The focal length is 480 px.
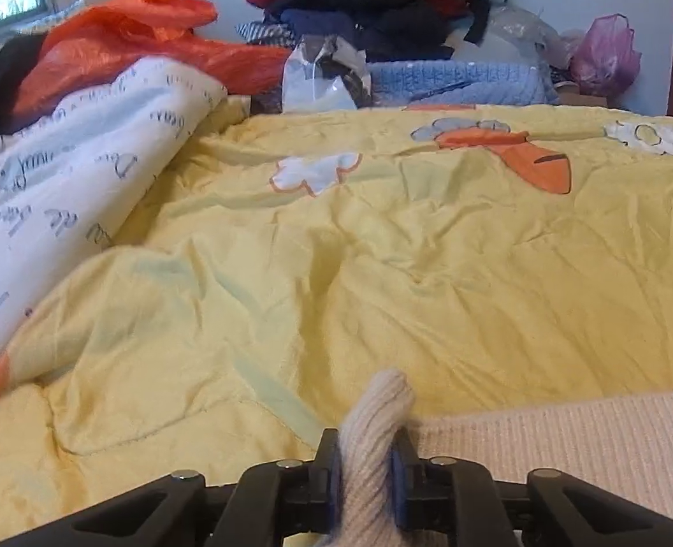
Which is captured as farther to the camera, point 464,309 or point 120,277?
point 120,277

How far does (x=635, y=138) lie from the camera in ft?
1.273

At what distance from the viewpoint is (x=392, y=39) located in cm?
126.9

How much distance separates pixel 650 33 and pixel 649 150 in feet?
6.202

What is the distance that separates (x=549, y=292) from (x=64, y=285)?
0.858 ft

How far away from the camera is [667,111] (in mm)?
1719

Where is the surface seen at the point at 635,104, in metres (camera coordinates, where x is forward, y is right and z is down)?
(1.767, 1.333, -0.810)

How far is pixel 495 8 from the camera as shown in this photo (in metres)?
1.434

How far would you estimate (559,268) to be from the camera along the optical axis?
0.769 ft

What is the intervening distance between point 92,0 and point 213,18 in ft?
6.226

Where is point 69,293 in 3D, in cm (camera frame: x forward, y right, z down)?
(23.7, -14.9, 0.8)

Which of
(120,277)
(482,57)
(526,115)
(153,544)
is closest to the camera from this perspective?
(153,544)

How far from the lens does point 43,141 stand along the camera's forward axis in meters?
0.347

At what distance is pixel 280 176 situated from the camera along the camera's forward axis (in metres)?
0.331

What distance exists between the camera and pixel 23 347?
21.2 centimetres

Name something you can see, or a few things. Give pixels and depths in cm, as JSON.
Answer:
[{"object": "cream knit", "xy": [656, 475], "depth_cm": 11.6}, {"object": "yellow quilt", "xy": [433, 259], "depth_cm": 25.2}, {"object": "white blanket", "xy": [18, 208], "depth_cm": 26.4}]

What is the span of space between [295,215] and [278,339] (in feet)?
0.376

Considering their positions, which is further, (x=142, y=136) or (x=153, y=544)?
(x=142, y=136)
